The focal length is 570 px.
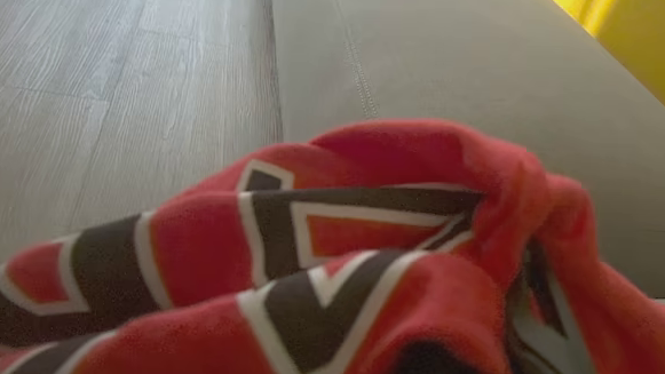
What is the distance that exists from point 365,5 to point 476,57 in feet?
0.63

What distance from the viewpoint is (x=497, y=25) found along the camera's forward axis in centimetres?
81.5

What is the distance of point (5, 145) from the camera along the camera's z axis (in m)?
0.97

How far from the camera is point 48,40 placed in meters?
1.24

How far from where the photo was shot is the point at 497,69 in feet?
2.24

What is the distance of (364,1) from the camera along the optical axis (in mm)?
810

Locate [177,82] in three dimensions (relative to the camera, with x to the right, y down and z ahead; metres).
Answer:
(-0.288, -0.203, 1.211)

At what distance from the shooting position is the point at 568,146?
56.8 centimetres

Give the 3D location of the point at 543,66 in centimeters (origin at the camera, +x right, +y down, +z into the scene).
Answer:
(28.1, -16.3, 72.9)

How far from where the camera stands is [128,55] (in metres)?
1.26

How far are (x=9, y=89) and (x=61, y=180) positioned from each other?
253 mm

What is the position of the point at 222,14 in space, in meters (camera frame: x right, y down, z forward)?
(-0.261, -0.426, 1.501)

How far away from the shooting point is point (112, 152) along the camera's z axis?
101.0 centimetres

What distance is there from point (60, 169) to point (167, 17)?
0.59 metres

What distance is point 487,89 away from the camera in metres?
0.63

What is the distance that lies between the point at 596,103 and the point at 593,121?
0.204 feet
